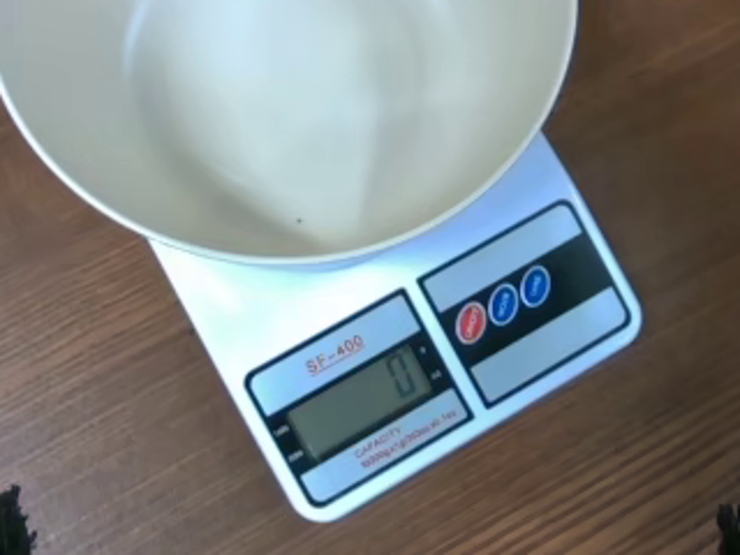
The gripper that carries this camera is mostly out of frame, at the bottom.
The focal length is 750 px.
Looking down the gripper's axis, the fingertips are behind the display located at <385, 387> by 6 inches.
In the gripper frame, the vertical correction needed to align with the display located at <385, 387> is 3 inches down.
